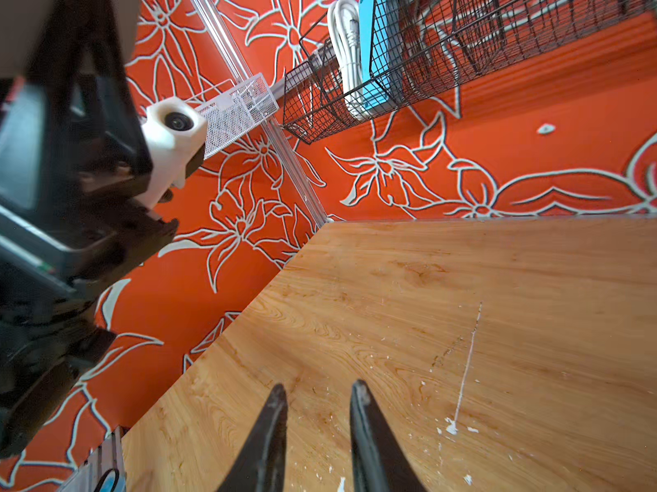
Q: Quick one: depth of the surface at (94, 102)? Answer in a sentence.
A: I'd estimate 11.8 centimetres.
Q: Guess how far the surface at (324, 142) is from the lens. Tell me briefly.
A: 74.4 centimetres or so.
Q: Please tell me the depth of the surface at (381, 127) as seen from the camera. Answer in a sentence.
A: The depth is 60.5 centimetres.
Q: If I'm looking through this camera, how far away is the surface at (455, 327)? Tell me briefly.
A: About 40.4 centimetres from the camera.
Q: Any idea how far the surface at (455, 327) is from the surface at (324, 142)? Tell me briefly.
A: Somewhere around 54.1 centimetres.
